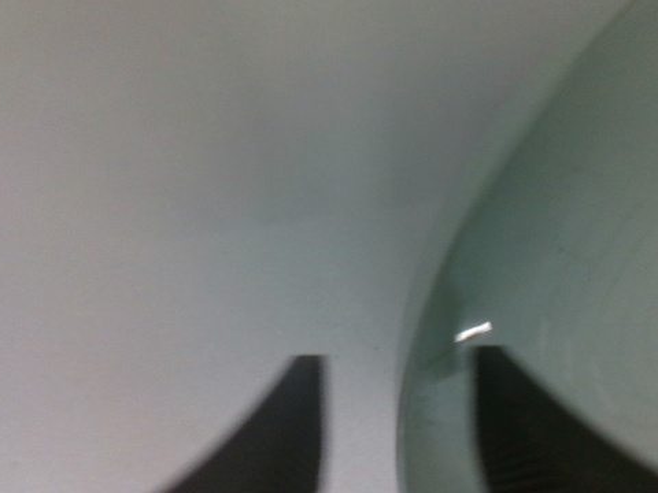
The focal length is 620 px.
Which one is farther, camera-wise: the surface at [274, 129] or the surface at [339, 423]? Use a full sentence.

Of the surface at [274, 129] and the surface at [339, 423], the one sitting further away is the surface at [339, 423].

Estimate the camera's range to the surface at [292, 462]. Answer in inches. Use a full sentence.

The surface at [292, 462] is at a depth of 3.5 inches.

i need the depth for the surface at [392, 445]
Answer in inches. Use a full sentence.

From the lens, the surface at [392, 445] is about 6.8 inches away.

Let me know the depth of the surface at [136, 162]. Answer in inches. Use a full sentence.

The scene depth at the surface at [136, 162] is 5.5 inches.

